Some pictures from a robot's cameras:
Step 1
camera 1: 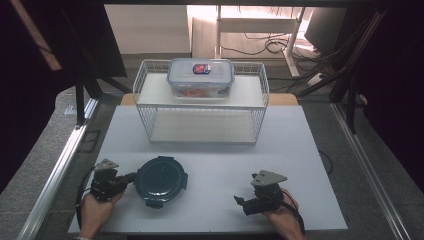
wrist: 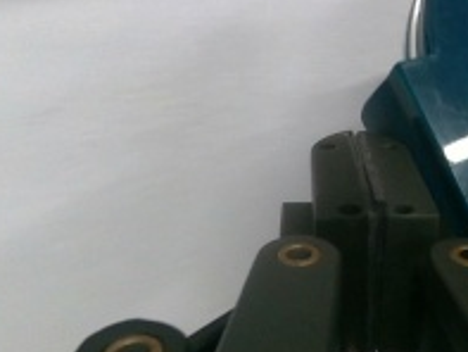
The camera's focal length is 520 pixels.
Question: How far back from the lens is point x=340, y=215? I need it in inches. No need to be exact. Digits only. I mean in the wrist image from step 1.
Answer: 3

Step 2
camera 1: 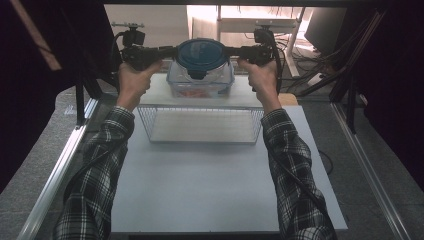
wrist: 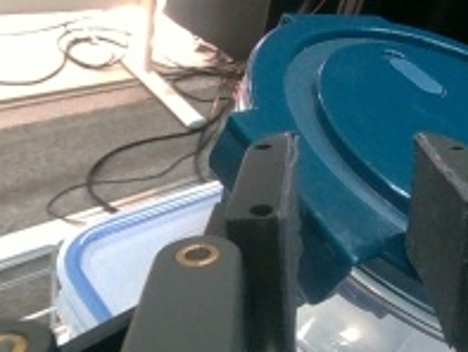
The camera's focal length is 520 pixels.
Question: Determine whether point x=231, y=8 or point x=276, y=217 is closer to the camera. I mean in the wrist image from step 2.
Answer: point x=276, y=217

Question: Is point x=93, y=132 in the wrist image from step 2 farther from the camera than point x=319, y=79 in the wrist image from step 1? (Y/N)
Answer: Y.

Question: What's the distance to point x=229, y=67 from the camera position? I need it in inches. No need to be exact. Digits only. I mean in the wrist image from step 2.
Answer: 87

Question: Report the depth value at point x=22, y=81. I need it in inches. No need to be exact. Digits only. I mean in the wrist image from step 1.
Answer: 6

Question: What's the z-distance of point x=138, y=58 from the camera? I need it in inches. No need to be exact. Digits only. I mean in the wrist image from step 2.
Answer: 82

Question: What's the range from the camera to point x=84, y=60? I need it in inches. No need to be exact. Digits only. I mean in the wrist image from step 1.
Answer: 7

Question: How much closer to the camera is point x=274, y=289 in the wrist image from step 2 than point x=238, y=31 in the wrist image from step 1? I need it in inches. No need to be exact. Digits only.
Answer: 4

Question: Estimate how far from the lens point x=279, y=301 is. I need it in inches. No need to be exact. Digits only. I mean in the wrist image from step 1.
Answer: 3

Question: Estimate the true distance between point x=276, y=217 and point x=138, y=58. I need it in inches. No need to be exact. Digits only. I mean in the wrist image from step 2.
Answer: 82

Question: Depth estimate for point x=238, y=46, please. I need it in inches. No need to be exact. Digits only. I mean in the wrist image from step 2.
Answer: 80

